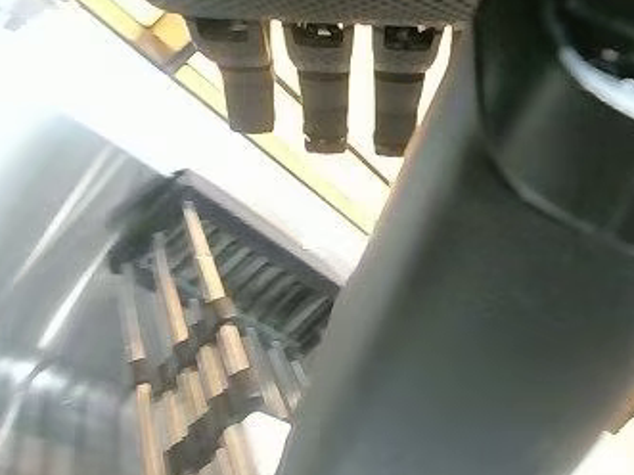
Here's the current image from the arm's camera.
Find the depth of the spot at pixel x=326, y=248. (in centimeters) Approx. 54.3 cm
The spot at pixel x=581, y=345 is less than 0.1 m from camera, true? Yes
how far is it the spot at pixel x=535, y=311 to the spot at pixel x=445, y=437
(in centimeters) Approx. 2.3 cm
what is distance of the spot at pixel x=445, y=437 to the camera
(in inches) Approx. 2.9 in
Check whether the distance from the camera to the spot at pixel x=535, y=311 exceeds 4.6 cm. Yes
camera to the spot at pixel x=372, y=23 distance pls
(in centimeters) Approx. 7.8 cm
